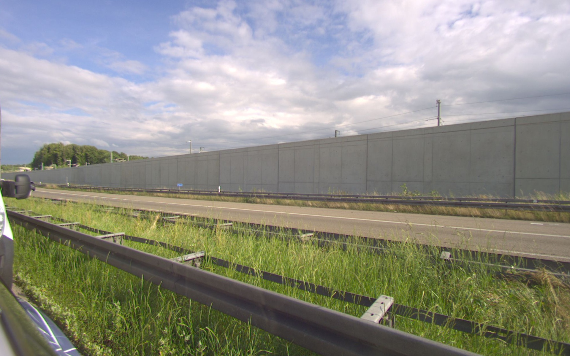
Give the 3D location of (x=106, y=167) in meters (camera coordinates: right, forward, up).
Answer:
(-36.46, 61.99, 1.99)

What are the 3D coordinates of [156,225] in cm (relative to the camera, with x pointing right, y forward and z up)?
(-297, 710, -114)

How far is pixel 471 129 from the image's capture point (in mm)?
20586

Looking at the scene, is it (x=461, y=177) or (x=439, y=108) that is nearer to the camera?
(x=461, y=177)

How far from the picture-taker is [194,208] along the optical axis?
19.7m

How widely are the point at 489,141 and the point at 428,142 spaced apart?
382cm

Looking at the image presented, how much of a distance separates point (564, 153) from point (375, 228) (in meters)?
15.4

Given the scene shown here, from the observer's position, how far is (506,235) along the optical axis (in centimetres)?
895

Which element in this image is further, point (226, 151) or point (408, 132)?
point (226, 151)

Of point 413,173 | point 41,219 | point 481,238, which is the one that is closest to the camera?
point 41,219

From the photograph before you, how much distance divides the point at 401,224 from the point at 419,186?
485 inches

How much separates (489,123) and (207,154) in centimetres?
3099

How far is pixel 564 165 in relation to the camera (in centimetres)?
1755

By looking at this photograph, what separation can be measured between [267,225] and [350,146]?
17330 mm

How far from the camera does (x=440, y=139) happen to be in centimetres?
2182

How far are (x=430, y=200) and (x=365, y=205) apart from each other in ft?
12.6

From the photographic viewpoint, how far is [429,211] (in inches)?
651

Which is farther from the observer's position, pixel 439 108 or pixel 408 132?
pixel 439 108

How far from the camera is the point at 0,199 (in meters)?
3.92

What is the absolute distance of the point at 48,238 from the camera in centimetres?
485

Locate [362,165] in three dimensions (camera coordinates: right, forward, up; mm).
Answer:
(7078, 25678, 967)

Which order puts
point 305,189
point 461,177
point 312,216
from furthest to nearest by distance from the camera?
point 305,189
point 461,177
point 312,216

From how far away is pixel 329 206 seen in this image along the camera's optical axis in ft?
67.6
